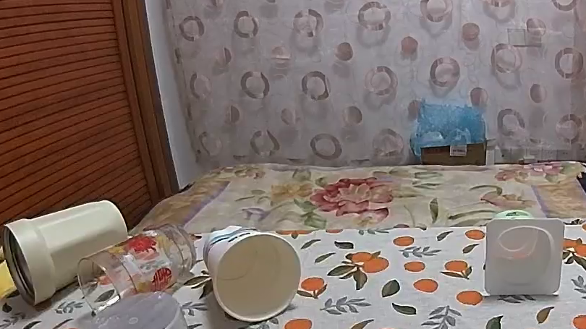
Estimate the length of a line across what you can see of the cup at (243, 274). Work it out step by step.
Physical size ≈ 7.0 cm
Edge pixels: (212, 283), (299, 259)
Size in pixels = √((299 - 212)² + (283 - 259)²) = 90 px
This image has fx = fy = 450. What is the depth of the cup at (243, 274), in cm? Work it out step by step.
Depth = focal length × physical size / size in pixels = 450 × 7.0 / 90 = 35.0 cm
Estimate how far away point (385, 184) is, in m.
1.425
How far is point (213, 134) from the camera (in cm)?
242.2
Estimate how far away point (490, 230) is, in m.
0.326
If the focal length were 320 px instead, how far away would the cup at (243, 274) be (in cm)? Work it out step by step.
Depth = focal length × physical size / size in pixels = 320 × 7.0 / 90 = 24.9 cm
